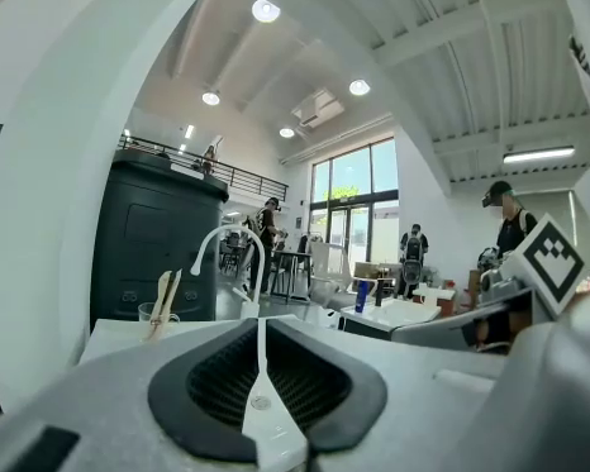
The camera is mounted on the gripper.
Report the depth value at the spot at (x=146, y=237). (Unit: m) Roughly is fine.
The range from the camera to the spot at (x=146, y=237) is 0.5 m.
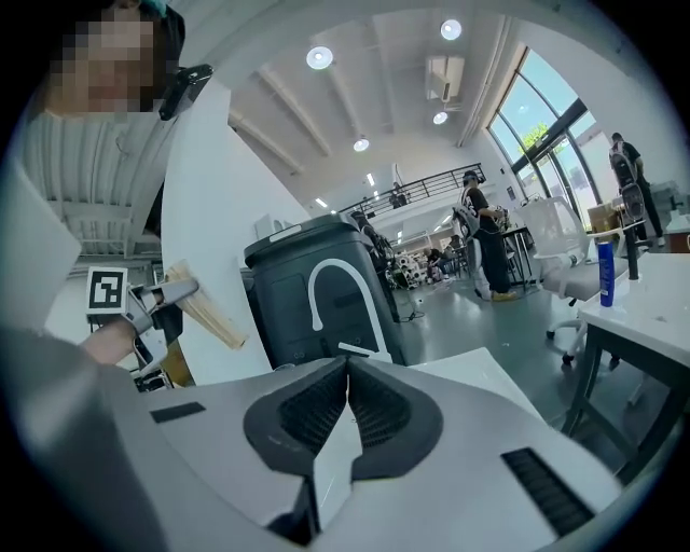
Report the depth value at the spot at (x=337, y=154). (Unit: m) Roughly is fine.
The range from the camera to the spot at (x=337, y=154) is 4.9 m.
